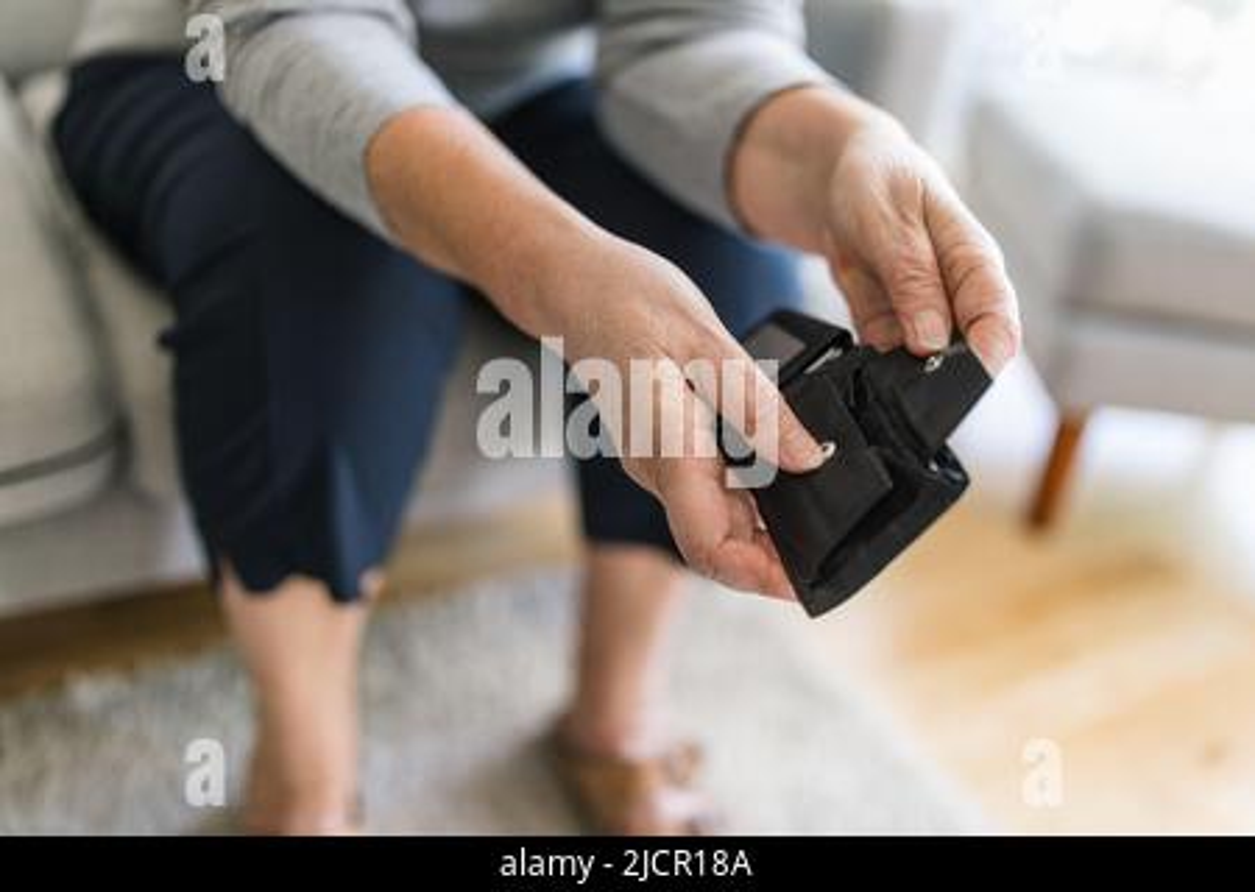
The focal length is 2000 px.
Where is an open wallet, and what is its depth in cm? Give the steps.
Position in the image: (863, 452)
Opposite edges: (826, 611), (877, 352)
Span in the image = √((877 - 826)² + (611 - 352)²) = 264 px
Actual span ≈ 10.1 cm
Distance = focal length × actual span / span in the image = 2000 × 10.1 / 264 = 76.5 cm
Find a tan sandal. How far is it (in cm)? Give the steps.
Position in the image: (637, 790)
Opposite edges: (556, 770), (712, 809)
Span in the image = √((712 - 556)² + (809 - 770)²) = 161 px
Actual span ≈ 9.4 cm
Distance = focal length × actual span / span in the image = 2000 × 9.4 / 161 = 116.8 cm
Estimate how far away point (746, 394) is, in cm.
76.4
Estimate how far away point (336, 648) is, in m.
1.026
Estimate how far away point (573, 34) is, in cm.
110.7
